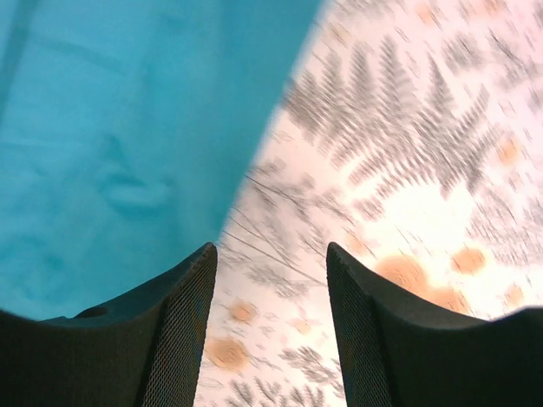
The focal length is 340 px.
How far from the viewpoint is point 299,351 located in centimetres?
26.5

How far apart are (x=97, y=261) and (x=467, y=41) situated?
303mm

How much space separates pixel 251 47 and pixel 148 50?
69 millimetres

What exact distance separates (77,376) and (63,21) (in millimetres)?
255

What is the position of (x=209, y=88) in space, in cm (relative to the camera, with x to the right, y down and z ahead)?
(-4.2, -7.9, 23.2)

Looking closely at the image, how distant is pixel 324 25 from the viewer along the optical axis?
0.224 m

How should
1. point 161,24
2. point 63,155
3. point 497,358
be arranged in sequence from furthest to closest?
point 63,155, point 161,24, point 497,358

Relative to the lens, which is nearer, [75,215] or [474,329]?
[474,329]

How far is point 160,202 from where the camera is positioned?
0.814 feet

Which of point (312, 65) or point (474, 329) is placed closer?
point (474, 329)

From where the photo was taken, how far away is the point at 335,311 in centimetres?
12.5

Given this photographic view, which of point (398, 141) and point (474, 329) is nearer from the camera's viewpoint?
point (474, 329)

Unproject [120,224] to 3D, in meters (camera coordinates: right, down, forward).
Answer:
(-0.112, 0.015, 0.252)

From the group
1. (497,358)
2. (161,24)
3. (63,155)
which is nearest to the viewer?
(497,358)

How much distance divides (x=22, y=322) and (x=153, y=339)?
36 mm

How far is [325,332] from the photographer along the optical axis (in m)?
0.261

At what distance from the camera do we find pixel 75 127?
0.797 ft

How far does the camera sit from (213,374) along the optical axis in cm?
27.2

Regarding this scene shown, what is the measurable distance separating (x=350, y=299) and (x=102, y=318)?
0.213 feet

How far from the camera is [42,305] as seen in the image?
0.260m

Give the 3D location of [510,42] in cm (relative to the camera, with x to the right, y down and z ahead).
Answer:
(15.5, -10.5, 21.9)

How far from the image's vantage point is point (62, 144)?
246 millimetres

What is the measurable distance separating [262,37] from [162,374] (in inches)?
8.30
